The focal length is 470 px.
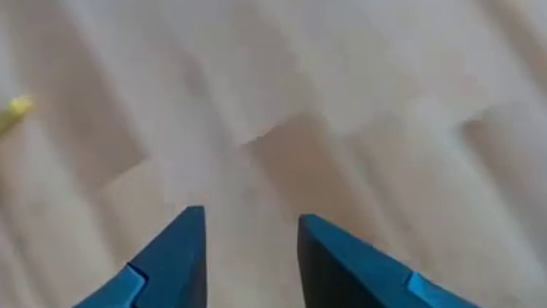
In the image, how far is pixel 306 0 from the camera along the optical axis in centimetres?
24.2

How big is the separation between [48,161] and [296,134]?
129 mm

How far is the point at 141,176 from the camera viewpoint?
0.770 ft

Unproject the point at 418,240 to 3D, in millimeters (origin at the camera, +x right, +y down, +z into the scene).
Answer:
(68, 41, 233)

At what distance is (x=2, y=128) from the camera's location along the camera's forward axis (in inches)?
9.20

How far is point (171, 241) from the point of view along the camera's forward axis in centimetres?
8.5

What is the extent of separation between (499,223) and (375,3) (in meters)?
0.121

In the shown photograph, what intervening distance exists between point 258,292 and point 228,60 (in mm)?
116

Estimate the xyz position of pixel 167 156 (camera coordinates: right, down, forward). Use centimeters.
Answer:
(-5.4, 0.1, 23.6)

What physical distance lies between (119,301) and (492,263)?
21.1 cm

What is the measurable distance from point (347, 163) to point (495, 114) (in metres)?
0.074

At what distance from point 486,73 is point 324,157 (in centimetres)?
8.8

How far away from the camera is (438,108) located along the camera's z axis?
23.8 centimetres

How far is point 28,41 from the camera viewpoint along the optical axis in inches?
9.45

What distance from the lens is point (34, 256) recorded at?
0.757 feet

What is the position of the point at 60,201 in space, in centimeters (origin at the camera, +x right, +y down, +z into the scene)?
(-11.0, 2.5, 23.3)

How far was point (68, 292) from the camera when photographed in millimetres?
229

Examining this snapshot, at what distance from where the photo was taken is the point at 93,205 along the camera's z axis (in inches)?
9.18
